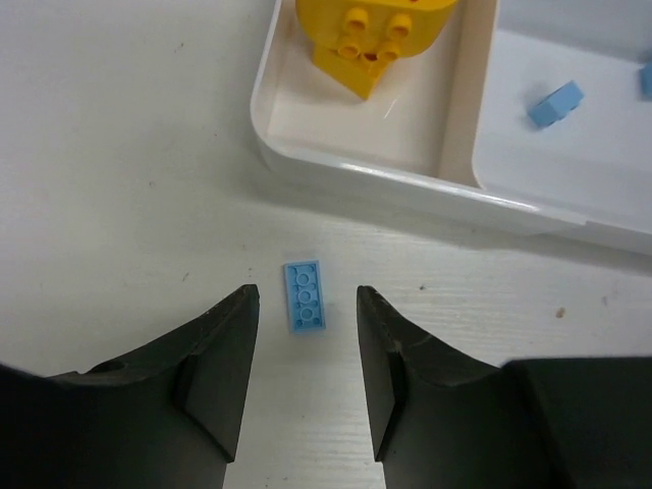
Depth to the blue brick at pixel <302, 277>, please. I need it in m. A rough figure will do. 0.18
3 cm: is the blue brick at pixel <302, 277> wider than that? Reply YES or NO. NO.
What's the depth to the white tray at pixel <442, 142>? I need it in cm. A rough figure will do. 19
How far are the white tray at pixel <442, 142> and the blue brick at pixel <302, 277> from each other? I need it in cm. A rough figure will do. 9
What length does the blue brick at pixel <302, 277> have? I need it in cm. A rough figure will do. 3
